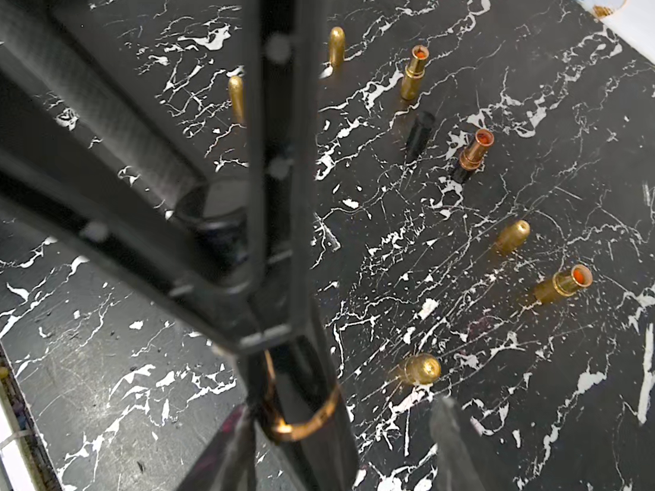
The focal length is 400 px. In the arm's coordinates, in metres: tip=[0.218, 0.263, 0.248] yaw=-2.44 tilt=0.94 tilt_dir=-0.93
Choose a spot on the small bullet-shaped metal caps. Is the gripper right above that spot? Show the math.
Small bullet-shaped metal caps: pixel (419, 369)
Spot straight below the gripper: (350, 421)
Error right in the image ≈ 0.061 m
Error up in the image ≈ 0.026 m
Image right, in the arm's axes = (cos(yaw), sin(yaw)) = (cos(-2.44), sin(-2.44)) = (-0.764, -0.645)
Image up, in the arm's axes = (-sin(yaw), cos(yaw)) = (0.645, -0.764)
Move = error right · image right + error up · image up = 0.061 · (-0.764, -0.645) + 0.026 · (0.645, -0.764) = (-0.030, -0.059) m
Goal = tip + move = (0.218, 0.263) + (-0.030, -0.059) = (0.188, 0.204) m
Length of the move = √((-0.030)² + (-0.059)²) = 0.066 m
Lined up (within 0.02 m)? 0.066 ≥ 0.02, so no
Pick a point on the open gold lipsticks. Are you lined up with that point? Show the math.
Open gold lipsticks: pixel (562, 284)
Spot straight below the gripper: (350, 421)
Error right in the image ≈ 0.188 m
Error up in the image ≈ 0.088 m
Image right, in the arm's axes = (cos(yaw), sin(yaw)) = (cos(-2.44), sin(-2.44)) = (-0.764, -0.645)
Image up, in the arm's axes = (-sin(yaw), cos(yaw)) = (0.645, -0.764)
Move = error right · image right + error up · image up = 0.188 · (-0.764, -0.645) + 0.088 · (0.645, -0.764) = (-0.087, -0.188) m
Goal = tip + move = (0.218, 0.263) + (-0.087, -0.188) = (0.131, 0.075) m
Length of the move = √((-0.087)² + (-0.188)²) = 0.207 m
Lined up (within 0.02 m)? 0.207 ≥ 0.02, so no
